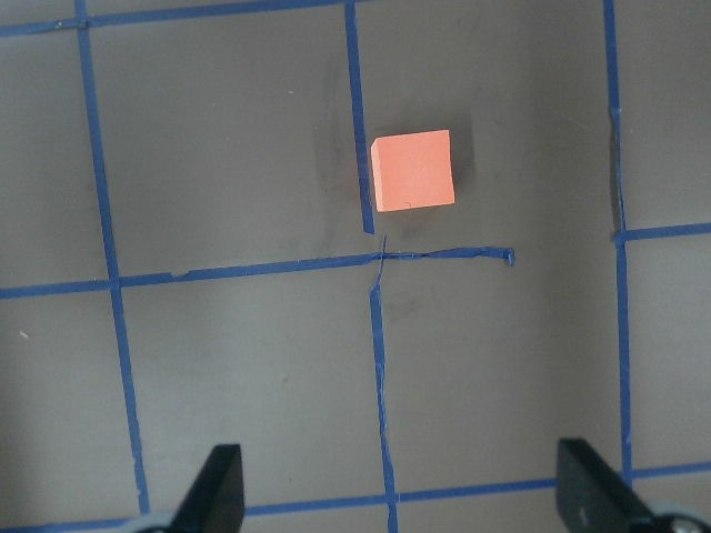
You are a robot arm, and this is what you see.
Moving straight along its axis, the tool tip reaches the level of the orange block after 0.28 m.
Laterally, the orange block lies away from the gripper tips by 0.03 m to the right.
